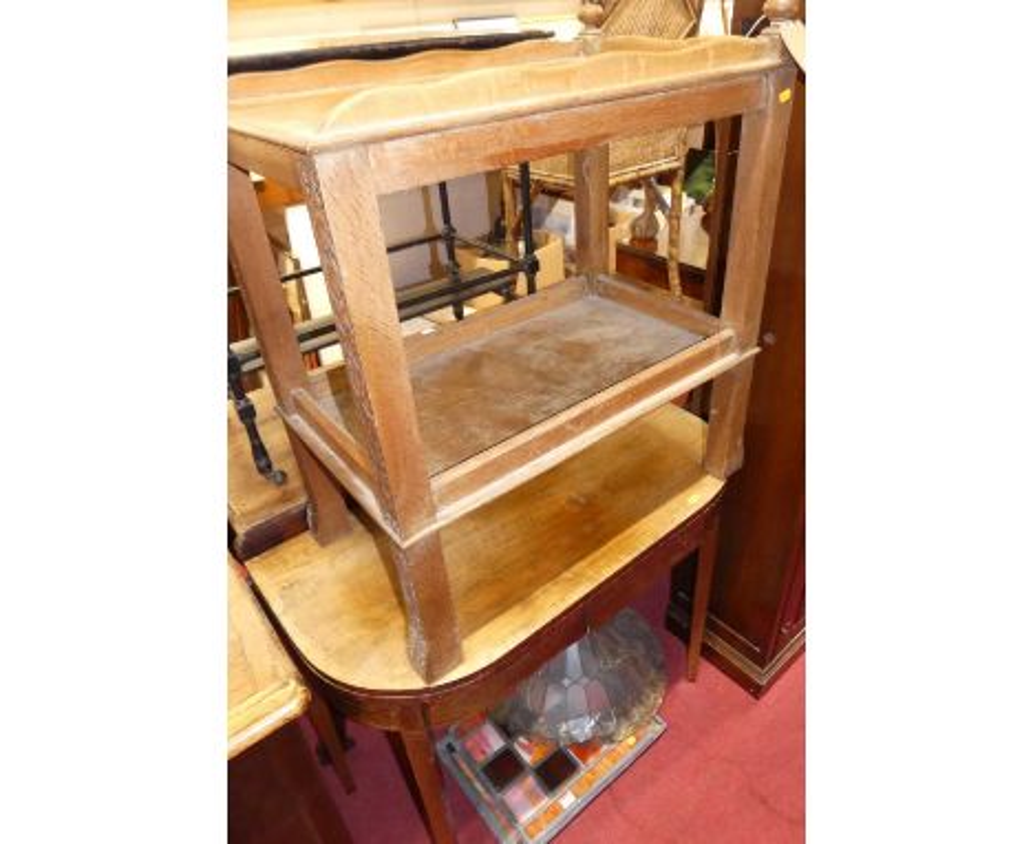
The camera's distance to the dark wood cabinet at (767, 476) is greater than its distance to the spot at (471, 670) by 0.40 m.
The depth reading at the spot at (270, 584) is 1.32 m.
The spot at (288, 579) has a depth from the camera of 1.33 m.
